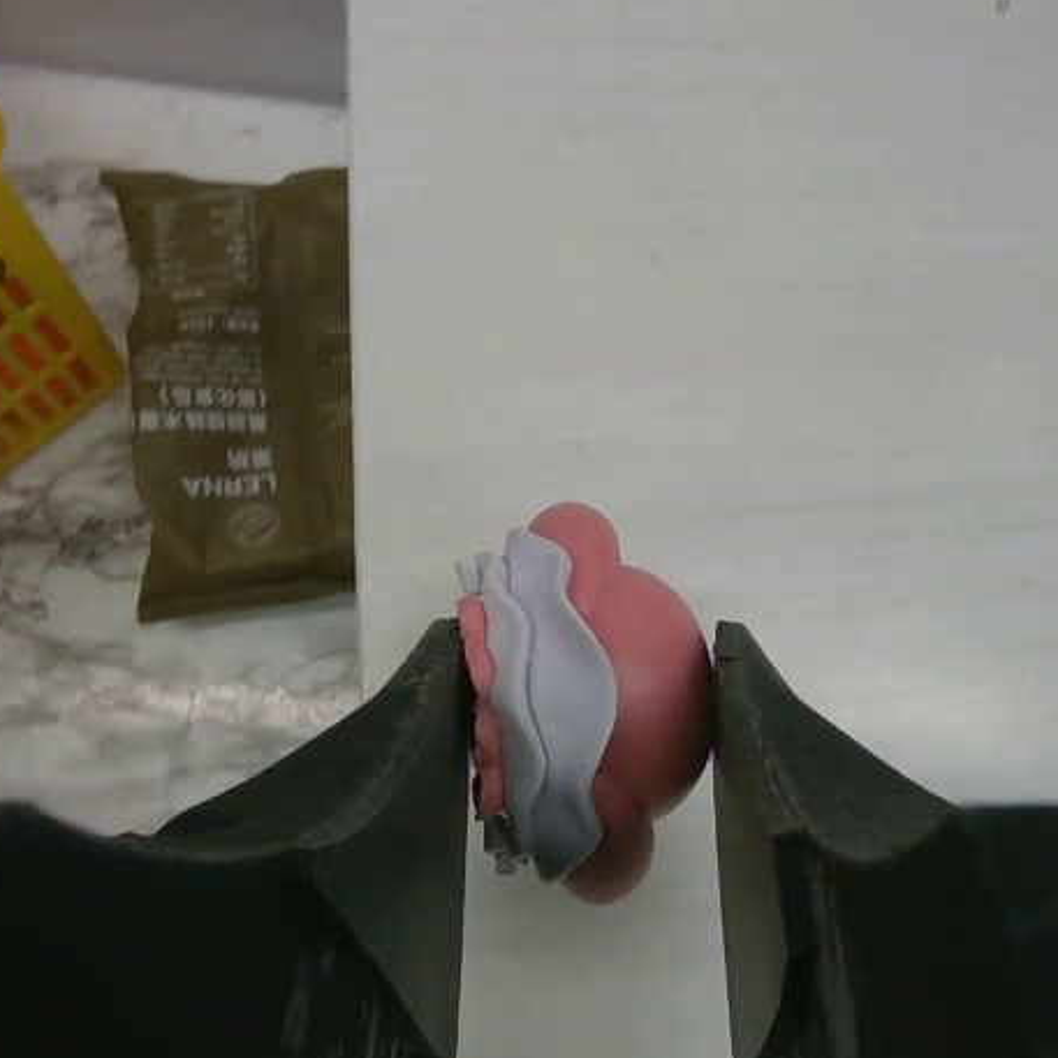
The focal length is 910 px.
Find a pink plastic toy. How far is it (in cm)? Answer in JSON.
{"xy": [589, 656], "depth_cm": 11.6}
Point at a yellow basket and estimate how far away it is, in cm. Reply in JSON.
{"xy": [1, 355], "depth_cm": 43.6}
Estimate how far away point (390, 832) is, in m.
0.078
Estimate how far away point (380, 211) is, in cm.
20.9
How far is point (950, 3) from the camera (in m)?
0.247
